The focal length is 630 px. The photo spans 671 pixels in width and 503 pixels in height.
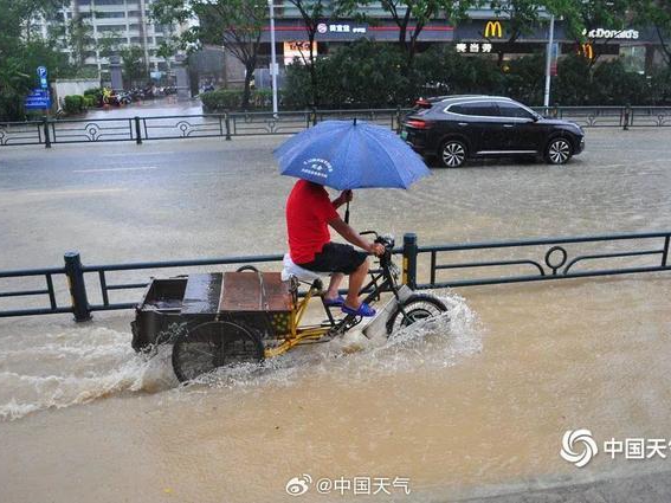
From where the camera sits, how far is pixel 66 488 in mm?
3825

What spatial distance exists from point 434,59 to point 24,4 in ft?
61.0

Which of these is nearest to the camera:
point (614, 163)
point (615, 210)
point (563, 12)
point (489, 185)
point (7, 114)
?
point (615, 210)

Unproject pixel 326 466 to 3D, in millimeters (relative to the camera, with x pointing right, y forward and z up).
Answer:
(-59, 3981, -1350)

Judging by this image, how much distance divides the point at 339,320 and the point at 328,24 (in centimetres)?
2730

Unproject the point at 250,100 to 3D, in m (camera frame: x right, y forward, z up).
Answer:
(-4.15, 31.05, 7.39)

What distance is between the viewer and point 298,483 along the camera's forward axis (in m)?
3.82

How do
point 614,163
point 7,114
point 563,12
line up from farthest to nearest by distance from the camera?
point 7,114 → point 563,12 → point 614,163

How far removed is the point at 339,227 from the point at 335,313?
166cm

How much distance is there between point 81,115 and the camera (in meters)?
36.5

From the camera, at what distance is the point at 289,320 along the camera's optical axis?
4888 millimetres

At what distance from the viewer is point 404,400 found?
4.71 m

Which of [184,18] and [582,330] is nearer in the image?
[582,330]

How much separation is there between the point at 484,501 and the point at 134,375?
2869mm

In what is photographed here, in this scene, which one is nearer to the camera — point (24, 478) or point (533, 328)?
point (24, 478)

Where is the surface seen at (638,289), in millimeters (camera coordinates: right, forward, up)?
(3343, 6934, -418)

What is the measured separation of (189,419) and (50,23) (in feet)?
136

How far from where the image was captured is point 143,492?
376 centimetres

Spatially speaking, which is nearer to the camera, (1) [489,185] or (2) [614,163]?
(1) [489,185]

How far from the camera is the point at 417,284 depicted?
693cm

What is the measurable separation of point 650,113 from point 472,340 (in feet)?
79.2

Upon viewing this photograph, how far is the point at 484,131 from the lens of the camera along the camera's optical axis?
14399mm

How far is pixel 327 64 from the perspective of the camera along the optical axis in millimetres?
27451
